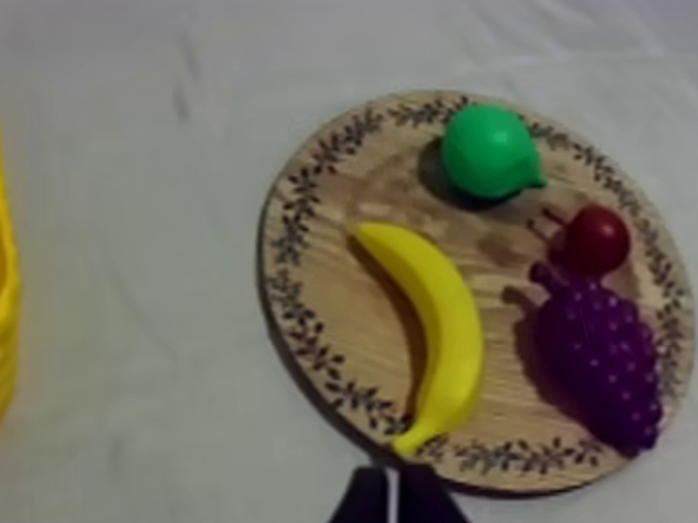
The actual length of the grapes is close to 106 millimetres.
The distance of the grapes near (599, 351) from the board near (329, 305) is about 171 millimetres.
